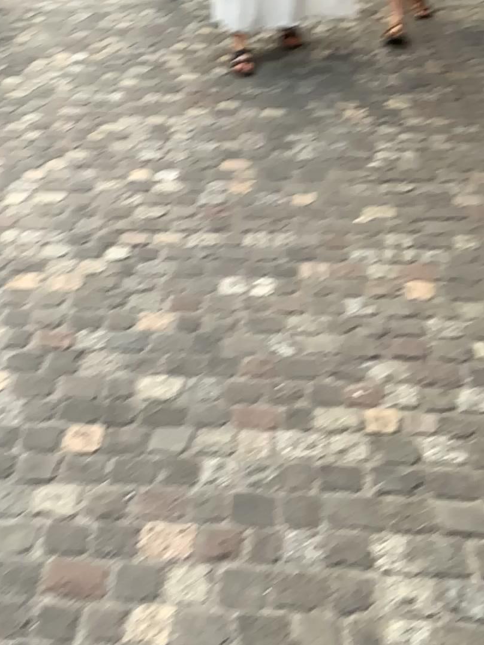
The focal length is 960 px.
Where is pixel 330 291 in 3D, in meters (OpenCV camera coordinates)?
(0.25, -0.09, 2.70)

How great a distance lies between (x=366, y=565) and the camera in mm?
1856

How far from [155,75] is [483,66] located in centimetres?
152

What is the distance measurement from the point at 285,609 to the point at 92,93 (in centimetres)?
300

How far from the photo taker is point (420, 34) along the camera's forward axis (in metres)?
4.81

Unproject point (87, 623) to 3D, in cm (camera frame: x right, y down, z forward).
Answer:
(-27, 53, 173)

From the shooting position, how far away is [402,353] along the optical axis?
244 centimetres

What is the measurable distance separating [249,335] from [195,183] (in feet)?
3.29

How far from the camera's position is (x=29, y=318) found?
2609mm

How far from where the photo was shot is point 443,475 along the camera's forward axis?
6.76 ft

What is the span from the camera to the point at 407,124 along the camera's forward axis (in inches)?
150

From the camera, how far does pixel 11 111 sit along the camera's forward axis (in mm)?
4043

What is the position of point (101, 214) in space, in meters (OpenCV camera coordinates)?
(-0.47, -0.36, 3.15)

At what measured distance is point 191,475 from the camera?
81.5 inches

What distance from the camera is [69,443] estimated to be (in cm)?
216

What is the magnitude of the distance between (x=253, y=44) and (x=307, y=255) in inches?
79.8
